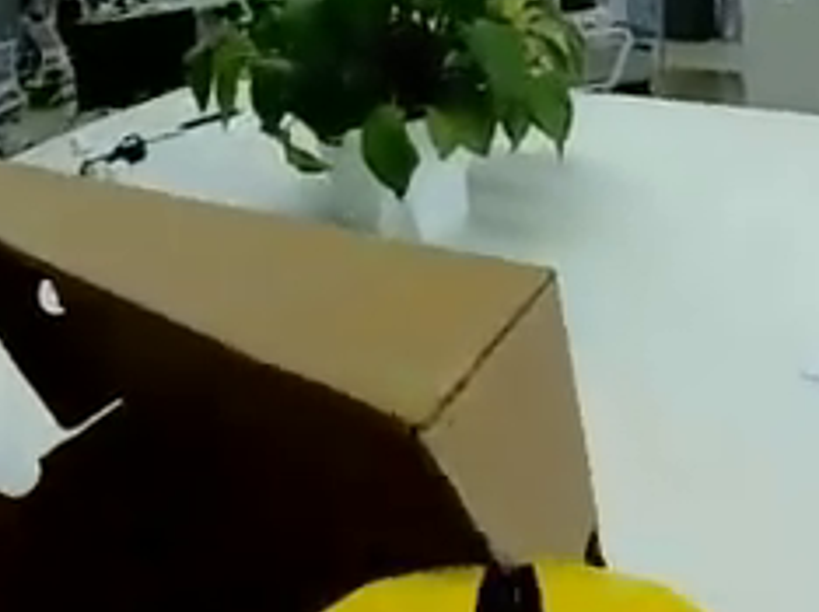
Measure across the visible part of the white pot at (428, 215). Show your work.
Physical size ≈ 14.0 cm
Opposite edges: (327, 181), (467, 181)
Size in pixels = 467 − 327 = 140 px
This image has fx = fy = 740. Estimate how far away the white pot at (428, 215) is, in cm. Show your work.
Depth = focal length × physical size / size in pixels = 740 × 14.0 / 140 = 74.0 cm
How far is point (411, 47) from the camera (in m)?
0.610
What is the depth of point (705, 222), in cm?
69.8
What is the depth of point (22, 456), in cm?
44.9
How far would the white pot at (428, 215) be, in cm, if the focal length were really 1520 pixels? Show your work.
Depth = focal length × physical size / size in pixels = 1520 × 14.0 / 140 = 152.0 cm
